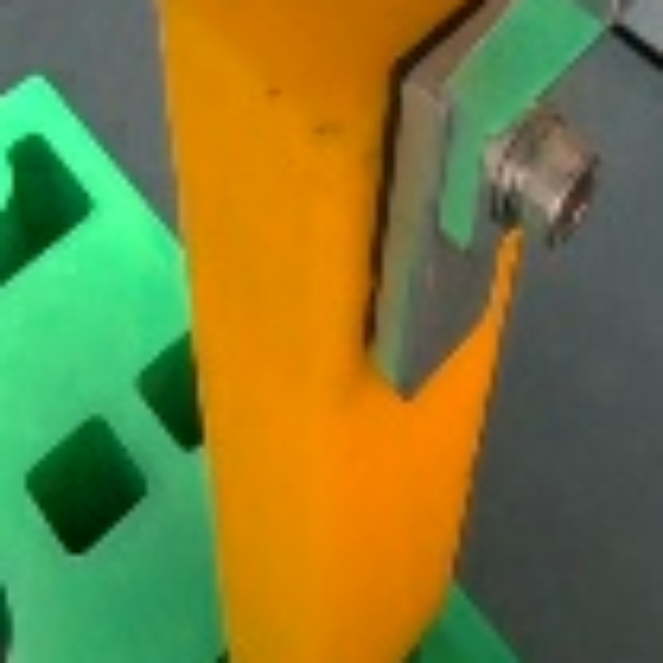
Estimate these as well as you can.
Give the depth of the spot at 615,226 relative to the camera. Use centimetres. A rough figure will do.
40
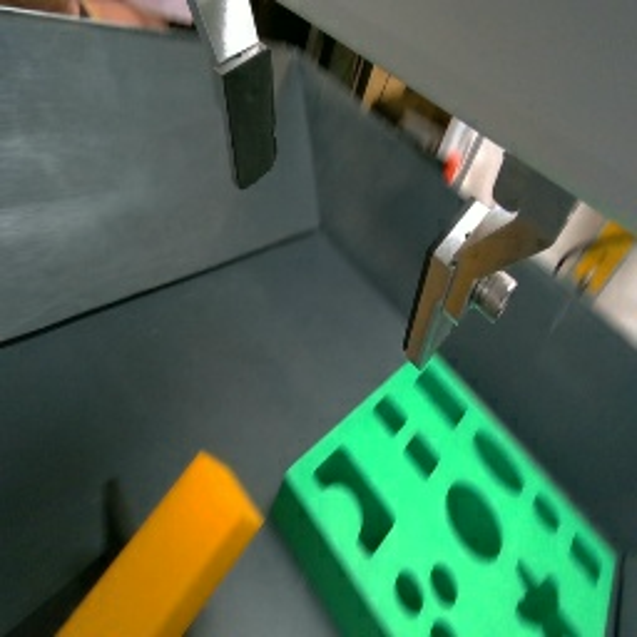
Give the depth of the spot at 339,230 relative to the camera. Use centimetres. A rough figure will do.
59
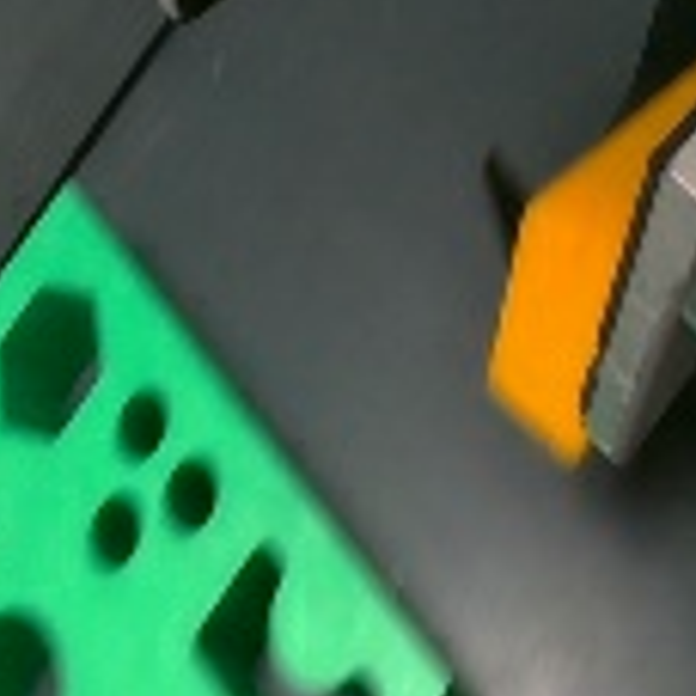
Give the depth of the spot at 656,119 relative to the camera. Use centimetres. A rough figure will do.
27
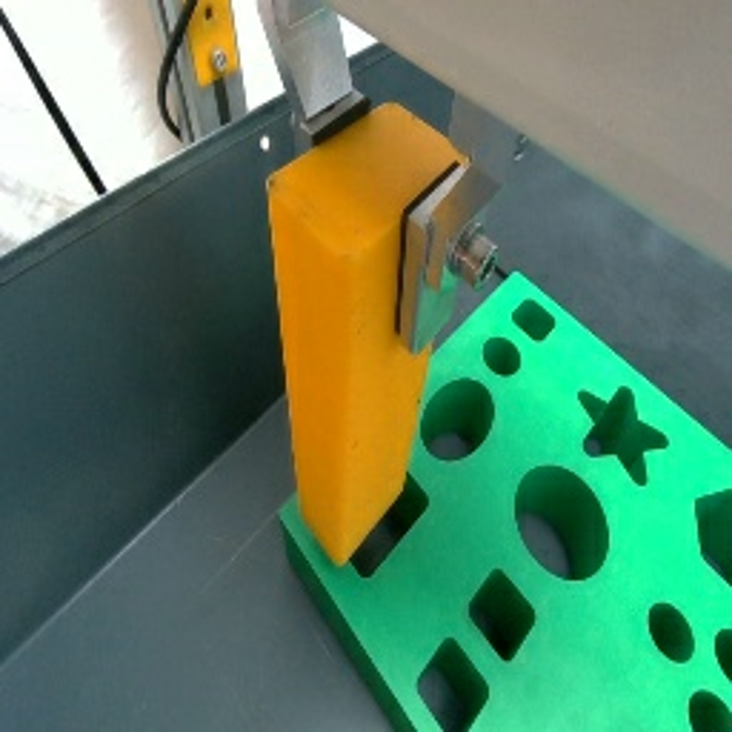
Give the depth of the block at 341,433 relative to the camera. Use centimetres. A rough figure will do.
16
